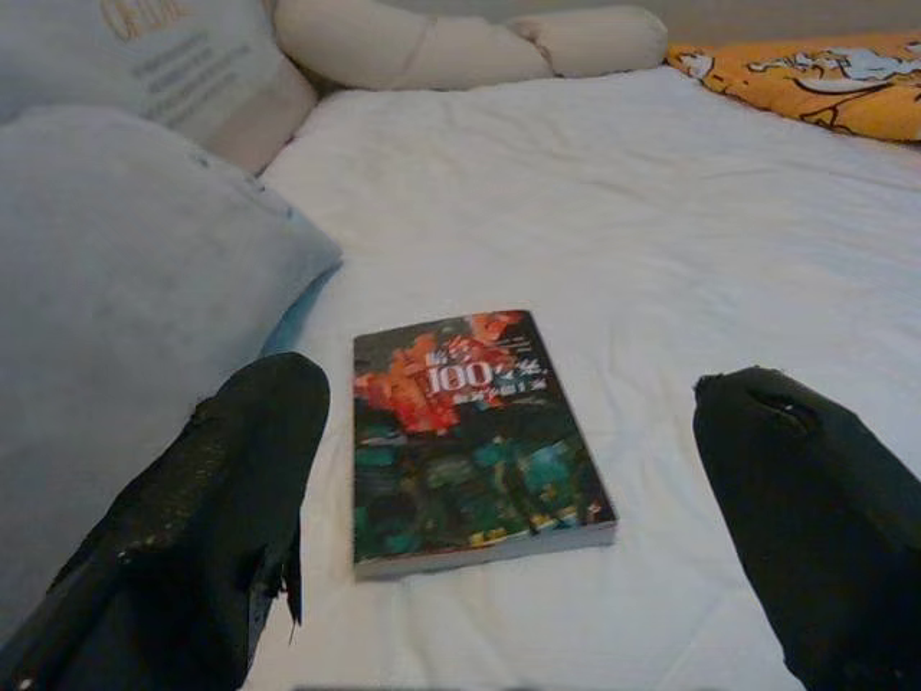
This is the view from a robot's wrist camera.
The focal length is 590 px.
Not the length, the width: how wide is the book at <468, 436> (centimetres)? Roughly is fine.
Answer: 14 centimetres
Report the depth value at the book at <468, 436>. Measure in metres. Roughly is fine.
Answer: 0.38 metres
